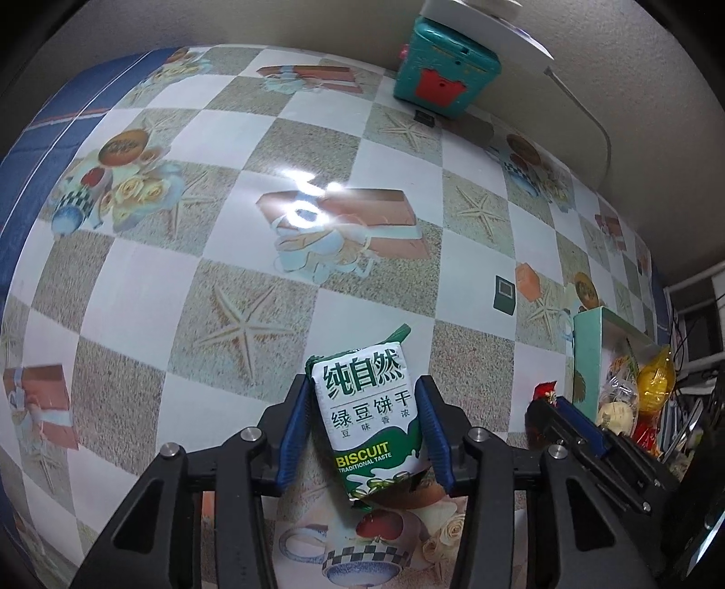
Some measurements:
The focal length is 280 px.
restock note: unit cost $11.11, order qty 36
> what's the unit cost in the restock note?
The unit cost is $11.11.
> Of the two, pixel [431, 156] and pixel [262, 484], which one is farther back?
Pixel [431, 156].
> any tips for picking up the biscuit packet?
grip gently, contents may crumble
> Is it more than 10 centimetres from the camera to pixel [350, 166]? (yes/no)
Yes.
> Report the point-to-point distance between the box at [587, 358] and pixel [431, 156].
20.7 centimetres.
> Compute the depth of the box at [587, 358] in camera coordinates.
16.8 centimetres.
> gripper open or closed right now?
partly open, fingers either side of a packet
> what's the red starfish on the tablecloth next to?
no red starfish, they're beige/grey
